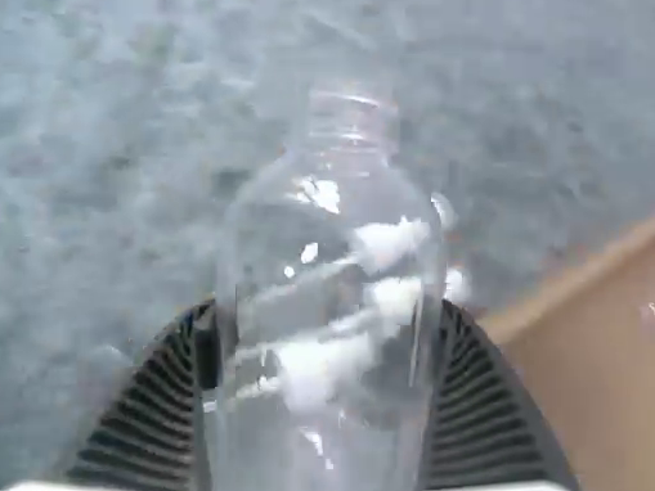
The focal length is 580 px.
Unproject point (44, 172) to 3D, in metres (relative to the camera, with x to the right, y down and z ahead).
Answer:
(-0.111, -0.029, 0.233)

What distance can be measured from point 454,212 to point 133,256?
0.135 metres

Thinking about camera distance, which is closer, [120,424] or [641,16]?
[120,424]

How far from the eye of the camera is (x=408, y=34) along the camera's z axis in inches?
10.95

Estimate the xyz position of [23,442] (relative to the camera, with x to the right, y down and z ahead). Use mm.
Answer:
(-104, 68, 207)

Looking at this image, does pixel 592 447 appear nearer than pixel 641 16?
Yes

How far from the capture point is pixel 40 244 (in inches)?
8.88

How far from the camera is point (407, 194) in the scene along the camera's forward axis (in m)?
0.246

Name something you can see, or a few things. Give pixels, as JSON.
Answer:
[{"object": "clear open bottle", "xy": [319, 300]}]

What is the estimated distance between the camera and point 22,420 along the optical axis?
0.209 metres

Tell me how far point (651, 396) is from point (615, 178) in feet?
0.331

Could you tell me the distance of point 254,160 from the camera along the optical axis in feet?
0.802

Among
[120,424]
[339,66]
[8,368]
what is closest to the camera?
[120,424]

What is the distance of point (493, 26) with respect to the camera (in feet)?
0.947

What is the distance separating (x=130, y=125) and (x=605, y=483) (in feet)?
0.786

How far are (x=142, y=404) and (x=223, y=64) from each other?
0.629ft

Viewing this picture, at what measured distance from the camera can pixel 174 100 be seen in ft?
0.812

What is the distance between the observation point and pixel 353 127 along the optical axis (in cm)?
25.4
